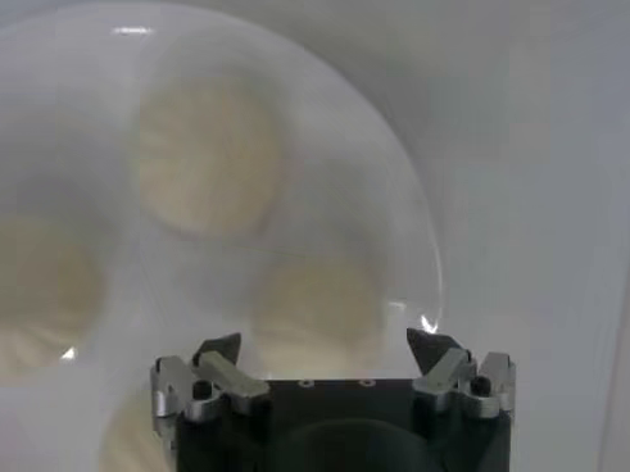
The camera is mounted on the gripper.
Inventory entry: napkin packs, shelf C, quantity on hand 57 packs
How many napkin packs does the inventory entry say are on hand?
57 packs
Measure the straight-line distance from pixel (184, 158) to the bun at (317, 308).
about 11.7 centimeters
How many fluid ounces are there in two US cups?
Two US cups hold 16 US fluid ounces.
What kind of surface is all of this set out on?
Everything appears to be on a plain, pale white or grey surface.
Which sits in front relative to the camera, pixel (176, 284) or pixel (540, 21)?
pixel (176, 284)
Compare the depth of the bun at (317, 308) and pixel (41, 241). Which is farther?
the bun at (317, 308)
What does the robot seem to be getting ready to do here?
Pick up a bun
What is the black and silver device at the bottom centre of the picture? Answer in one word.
Gripper
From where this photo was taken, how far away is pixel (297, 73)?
about 23.1 centimeters
